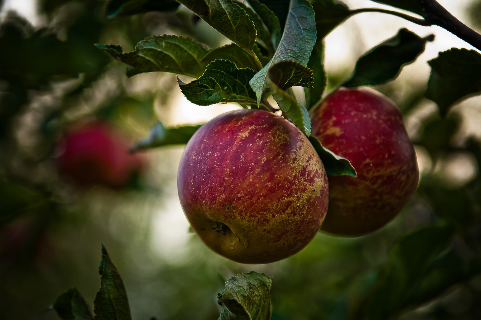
- How wide does the apple at x=252, y=186 measure?
1. 0.019 meters
2. 0.038 meters
3. 0.010 meters
4. 0.074 meters
- 4
- How far does the camera sit from the apple at x=252, y=186?
1. 1.047 meters
2. 0.505 meters
3. 0.117 meters
4. 0.243 meters
- 4
